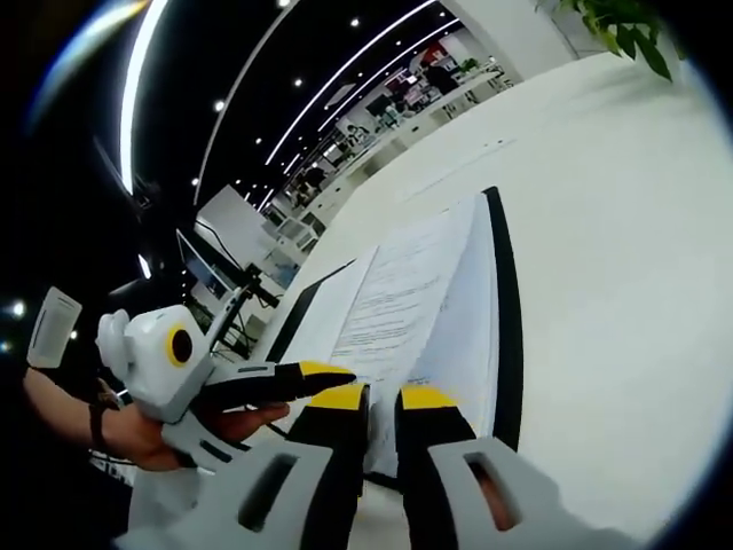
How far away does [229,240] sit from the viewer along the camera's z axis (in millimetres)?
3917

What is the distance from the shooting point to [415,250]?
294 millimetres

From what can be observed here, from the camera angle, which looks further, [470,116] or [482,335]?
[470,116]

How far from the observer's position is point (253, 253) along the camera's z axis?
4.073m

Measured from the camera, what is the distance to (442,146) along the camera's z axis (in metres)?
0.592

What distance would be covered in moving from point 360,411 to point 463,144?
575 mm

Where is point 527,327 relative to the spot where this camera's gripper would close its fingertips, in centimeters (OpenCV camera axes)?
(9.6, -3.1, 0.9)

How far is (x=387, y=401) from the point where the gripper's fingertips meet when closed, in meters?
0.050

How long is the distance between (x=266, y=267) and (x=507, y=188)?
174.43 inches

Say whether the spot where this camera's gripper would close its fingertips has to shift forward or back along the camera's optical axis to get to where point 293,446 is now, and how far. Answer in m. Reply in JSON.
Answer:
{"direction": "back", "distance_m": 0.072}

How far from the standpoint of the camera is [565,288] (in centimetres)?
12.7

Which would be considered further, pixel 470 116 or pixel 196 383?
pixel 470 116

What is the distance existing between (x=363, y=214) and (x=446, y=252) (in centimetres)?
45.1

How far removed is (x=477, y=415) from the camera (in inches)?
4.45

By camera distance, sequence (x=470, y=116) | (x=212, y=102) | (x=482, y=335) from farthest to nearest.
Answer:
(x=212, y=102), (x=470, y=116), (x=482, y=335)

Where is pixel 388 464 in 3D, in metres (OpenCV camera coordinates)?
(0.009, 0.121, 0.125)

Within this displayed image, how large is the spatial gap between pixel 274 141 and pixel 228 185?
57.61 inches

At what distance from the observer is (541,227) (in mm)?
174

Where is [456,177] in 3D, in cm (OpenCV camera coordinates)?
(14.0, -17.9, 37.6)

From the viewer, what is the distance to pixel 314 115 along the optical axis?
15.881 ft

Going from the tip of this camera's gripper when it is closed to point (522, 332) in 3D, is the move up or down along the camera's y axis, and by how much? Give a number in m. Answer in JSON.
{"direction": "up", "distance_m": 0.028}

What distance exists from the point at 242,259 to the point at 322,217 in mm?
2088

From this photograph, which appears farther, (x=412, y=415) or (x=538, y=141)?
(x=538, y=141)

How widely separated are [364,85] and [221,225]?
4.710 metres

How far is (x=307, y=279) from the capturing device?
2.093 feet

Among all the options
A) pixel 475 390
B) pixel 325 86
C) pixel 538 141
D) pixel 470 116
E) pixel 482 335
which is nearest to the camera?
pixel 475 390

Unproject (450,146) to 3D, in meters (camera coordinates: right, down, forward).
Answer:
(0.194, -0.347, 0.535)
